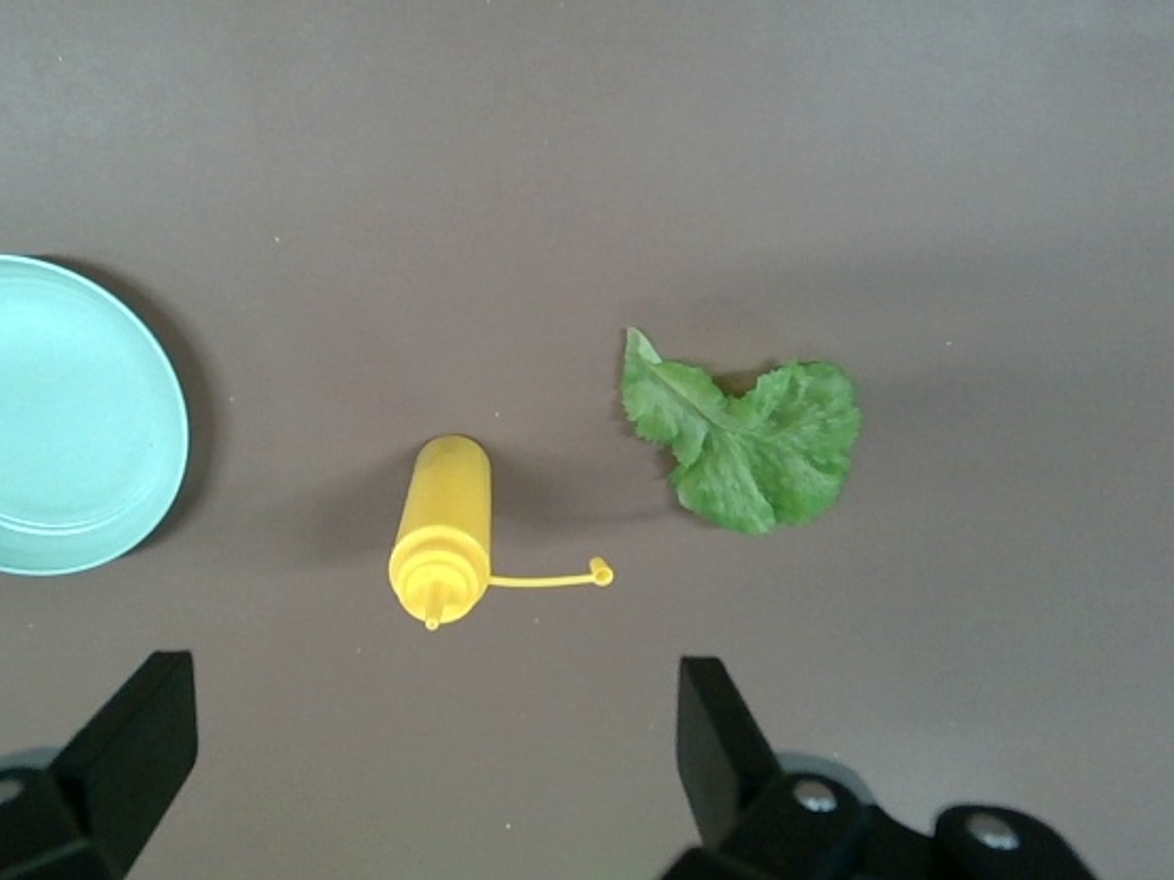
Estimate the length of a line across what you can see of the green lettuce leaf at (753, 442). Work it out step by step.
Real size ≈ 14.4 cm
Edge pixels: (628, 420), (850, 459)
Size in the image = √((850 − 628)² + (459 − 420)²) = 225 px
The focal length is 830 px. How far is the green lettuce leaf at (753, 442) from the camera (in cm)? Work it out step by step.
Depth = focal length × real size ÷ size in the image = 830 × 14.4 ÷ 225 = 53.1 cm
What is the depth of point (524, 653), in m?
0.556
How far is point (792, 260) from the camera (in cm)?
48.8
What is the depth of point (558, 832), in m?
0.596
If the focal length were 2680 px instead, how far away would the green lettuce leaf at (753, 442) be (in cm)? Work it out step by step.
Depth = focal length × real size ÷ size in the image = 2680 × 14.4 ÷ 225 = 171.5 cm
